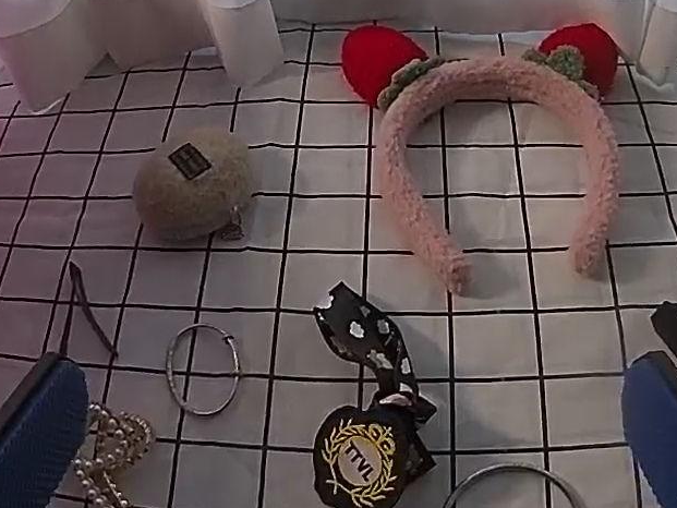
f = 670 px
[request] If a flashlight at the gold badge were aimed straight at the beige pompom, which way across the photo would its beam point, left or right?
[reply] left
[request] If a gradient fades the image to black at its top edge, which of the dark hair clip at <92, 309> or the beige pompom would be dimmed more?
[reply] the beige pompom
[request] If I crop a thin strip at a time from the right side, which of the gold badge or the beige pompom stays in the picture longer?
[reply] the beige pompom
